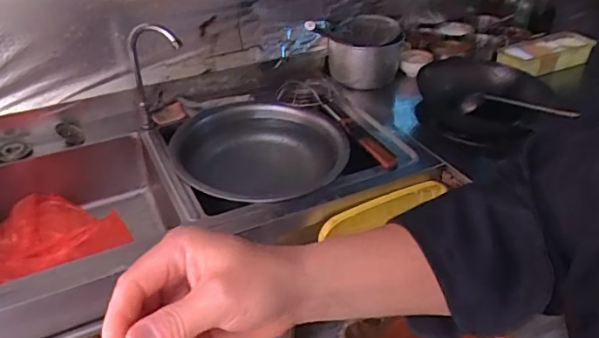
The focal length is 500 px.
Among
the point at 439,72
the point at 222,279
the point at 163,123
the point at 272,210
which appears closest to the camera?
the point at 222,279

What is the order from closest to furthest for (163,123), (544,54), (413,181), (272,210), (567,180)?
(567,180), (272,210), (413,181), (163,123), (544,54)

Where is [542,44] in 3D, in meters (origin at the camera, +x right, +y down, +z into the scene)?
(0.844, -0.438, 1.805)

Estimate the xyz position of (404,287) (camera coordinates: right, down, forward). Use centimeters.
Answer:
(7.8, 8.9, 38.9)

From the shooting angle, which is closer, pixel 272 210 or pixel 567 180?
pixel 567 180

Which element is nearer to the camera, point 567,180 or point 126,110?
point 567,180

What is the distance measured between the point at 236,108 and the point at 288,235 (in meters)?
0.489

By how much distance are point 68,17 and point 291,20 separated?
66.5cm

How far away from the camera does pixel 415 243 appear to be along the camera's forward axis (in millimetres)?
395

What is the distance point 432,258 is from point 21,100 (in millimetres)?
1154

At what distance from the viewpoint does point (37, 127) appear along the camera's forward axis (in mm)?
1239

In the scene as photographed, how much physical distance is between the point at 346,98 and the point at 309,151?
0.716ft

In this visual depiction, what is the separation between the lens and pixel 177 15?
4.392ft

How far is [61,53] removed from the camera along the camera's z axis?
1193mm

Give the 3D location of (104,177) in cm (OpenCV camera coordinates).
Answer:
(-53.1, 2.4, 132.3)

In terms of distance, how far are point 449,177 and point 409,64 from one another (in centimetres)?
56.5

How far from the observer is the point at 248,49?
148.4cm

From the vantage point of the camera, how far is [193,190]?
1099 mm

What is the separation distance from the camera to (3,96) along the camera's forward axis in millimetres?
1170

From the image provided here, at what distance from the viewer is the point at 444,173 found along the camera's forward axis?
123.0 centimetres

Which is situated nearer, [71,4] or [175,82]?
[71,4]

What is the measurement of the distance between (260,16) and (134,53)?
0.459 metres

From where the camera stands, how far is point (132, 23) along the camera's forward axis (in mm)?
1272
